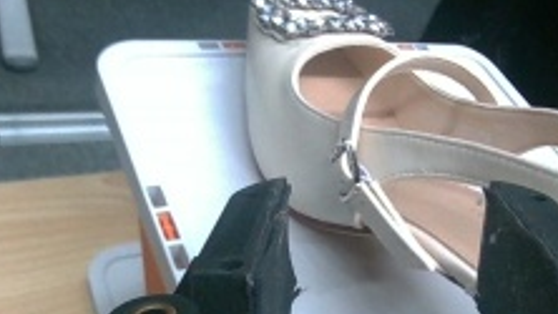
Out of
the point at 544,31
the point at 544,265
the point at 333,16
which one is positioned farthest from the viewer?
the point at 544,31

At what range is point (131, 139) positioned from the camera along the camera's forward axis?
0.697 ft

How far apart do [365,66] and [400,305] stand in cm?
10.4

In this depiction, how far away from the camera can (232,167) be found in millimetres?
219

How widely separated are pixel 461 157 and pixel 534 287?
8.5 cm

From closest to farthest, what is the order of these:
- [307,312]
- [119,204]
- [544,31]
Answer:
[307,312] < [119,204] < [544,31]

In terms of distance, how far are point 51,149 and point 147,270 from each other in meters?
1.103

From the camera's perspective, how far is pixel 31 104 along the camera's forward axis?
128.5 cm

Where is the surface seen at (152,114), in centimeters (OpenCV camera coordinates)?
(-5.0, -1.6, 22.6)

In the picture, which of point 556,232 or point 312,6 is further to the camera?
point 312,6

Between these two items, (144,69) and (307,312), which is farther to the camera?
(144,69)

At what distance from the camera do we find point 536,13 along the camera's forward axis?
1.186m

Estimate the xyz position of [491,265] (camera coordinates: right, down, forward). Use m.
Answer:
(0.037, 0.019, 0.091)

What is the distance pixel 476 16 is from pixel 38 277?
4.349 ft

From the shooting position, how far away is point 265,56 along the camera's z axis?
22.5 cm

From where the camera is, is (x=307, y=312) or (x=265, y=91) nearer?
(x=307, y=312)

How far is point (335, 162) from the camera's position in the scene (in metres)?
0.171

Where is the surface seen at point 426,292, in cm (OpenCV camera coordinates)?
(5.6, 5.2, 20.0)

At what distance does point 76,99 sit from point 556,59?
3.512ft

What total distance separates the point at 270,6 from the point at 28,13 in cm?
136.0

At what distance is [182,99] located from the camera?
0.238m

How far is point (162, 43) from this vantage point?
0.846 ft

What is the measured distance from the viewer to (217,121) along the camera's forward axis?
23.5cm
